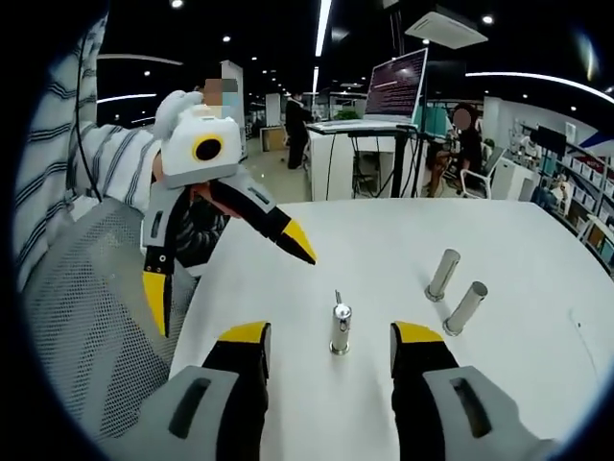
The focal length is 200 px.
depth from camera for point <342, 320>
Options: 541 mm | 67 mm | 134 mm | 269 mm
134 mm
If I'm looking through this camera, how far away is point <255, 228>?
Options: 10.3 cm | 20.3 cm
20.3 cm
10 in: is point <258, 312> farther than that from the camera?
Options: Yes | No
No
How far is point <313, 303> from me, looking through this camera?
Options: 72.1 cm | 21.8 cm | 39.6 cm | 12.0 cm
21.8 cm
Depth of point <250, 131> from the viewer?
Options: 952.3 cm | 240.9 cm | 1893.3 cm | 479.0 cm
479.0 cm
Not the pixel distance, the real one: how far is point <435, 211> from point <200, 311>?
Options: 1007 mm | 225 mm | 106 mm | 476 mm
476 mm
